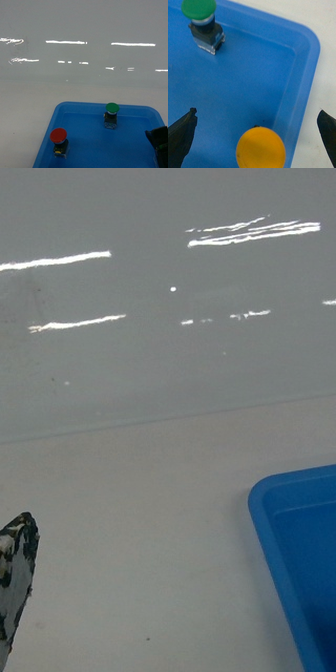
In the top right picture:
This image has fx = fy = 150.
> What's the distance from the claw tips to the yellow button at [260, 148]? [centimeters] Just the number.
3.1
